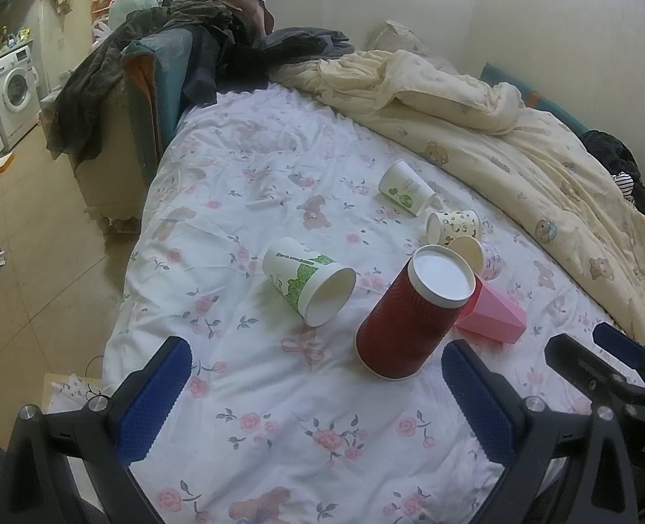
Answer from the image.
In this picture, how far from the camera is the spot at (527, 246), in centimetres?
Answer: It's 46.4 cm away.
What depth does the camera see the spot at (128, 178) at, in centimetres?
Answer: Approximately 71.8 cm.
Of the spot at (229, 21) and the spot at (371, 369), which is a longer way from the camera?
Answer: Looks like the spot at (229, 21).
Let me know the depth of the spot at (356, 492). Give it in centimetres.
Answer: That's 19.3 cm.
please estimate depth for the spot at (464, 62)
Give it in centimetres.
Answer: It's 140.9 cm away.
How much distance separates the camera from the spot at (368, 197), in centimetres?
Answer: It's about 48.5 cm away.
